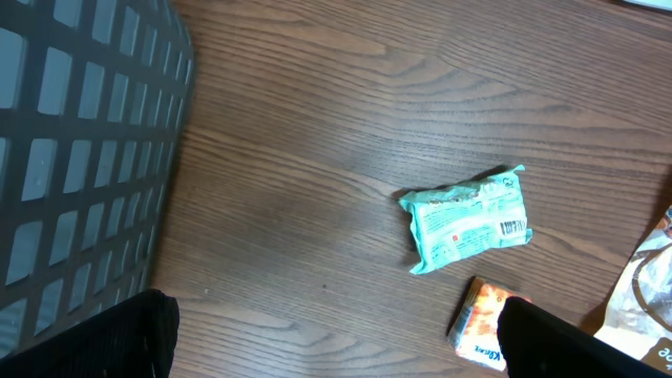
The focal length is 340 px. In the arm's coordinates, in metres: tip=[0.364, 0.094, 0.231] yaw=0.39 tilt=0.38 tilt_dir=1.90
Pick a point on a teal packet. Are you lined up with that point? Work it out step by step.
Teal packet: pixel (469, 216)
Where the gripper would land: (331, 204)
Error right in the picture ≈ 0.127 m
Error up in the picture ≈ -0.008 m
Picture right, in the arm's axes = (cos(yaw), sin(yaw)) = (cos(0.39), sin(0.39)) = (0.925, 0.380)
Picture up, in the arm's axes = (-sin(yaw), cos(yaw)) = (-0.380, 0.925)
Move = error right × picture right + error up × picture up = 0.127 × (0.925, 0.380) + (-0.008) × (-0.380, 0.925) = (0.121, 0.041) m
Target = tip + move = (0.364, 0.094) + (0.121, 0.041) = (0.485, 0.135) m
Distance to move = √(0.121² + 0.041²) = 0.128 m
Lined up (within 0.02 m)? 0.128 ≥ 0.02, so no
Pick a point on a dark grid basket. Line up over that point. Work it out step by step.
Dark grid basket: pixel (97, 54)
Where the gripper would land: (331, 204)
Error right in the picture ≈ -0.109 m
Error up in the picture ≈ 0.091 m
Picture right, in the arm's axes = (cos(yaw), sin(yaw)) = (cos(0.39), sin(0.39)) = (0.925, 0.380)
Picture up, in the arm's axes = (-sin(yaw), cos(yaw)) = (-0.380, 0.925)
Move = error right × picture right + error up × picture up = -0.109 × (0.925, 0.380) + 0.091 × (-0.380, 0.925) = (-0.135, 0.043) m
Target = tip + move = (0.364, 0.094) + (-0.135, 0.043) = (0.229, 0.137) m
Distance to move = √((-0.135)² + 0.043²) = 0.142 m
Lined up before the move (within 0.02 m)? 0.142 ≥ 0.02, so no
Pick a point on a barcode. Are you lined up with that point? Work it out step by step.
Barcode: pixel (511, 227)
Where the gripper would land: (331, 204)
Error right in the picture ≈ 0.170 m
Error up in the picture ≈ -0.018 m
Picture right, in the arm's axes = (cos(yaw), sin(yaw)) = (cos(0.39), sin(0.39)) = (0.925, 0.380)
Picture up, in the arm's axes = (-sin(yaw), cos(yaw)) = (-0.380, 0.925)
Move = error right × picture right + error up × picture up = 0.170 × (0.925, 0.380) + (-0.018) × (-0.380, 0.925) = (0.164, 0.048) m
Target = tip + move = (0.364, 0.094) + (0.164, 0.048) = (0.528, 0.142) m
Distance to move = √(0.164² + 0.048²) = 0.171 m
Lined up (within 0.02 m)? 0.171 ≥ 0.02, so no
